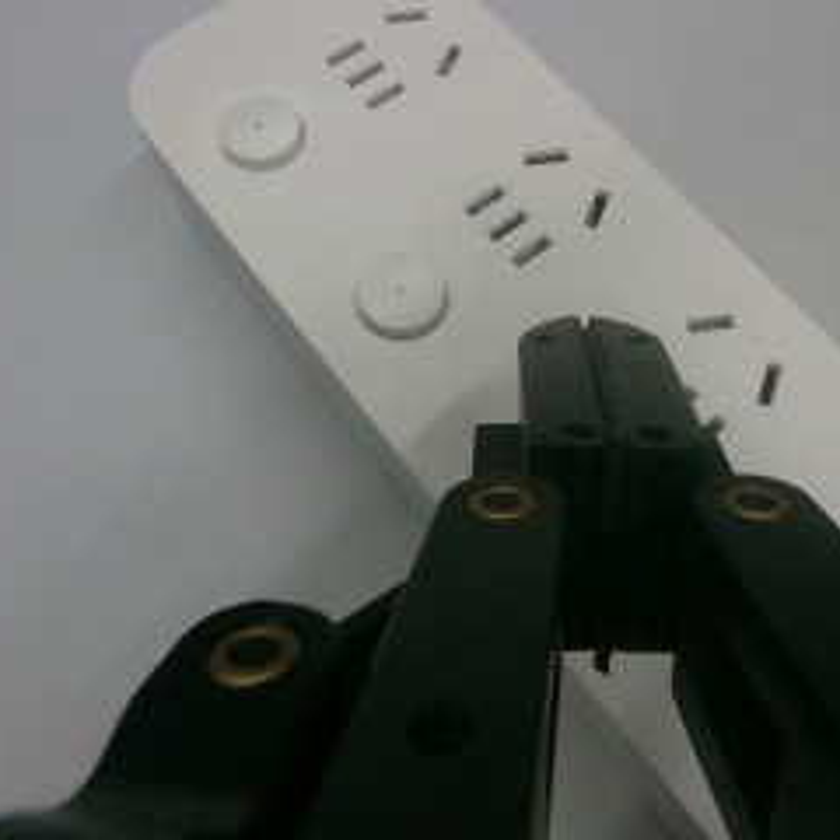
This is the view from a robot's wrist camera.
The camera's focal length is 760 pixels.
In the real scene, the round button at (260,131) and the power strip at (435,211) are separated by 3cm, point to point.
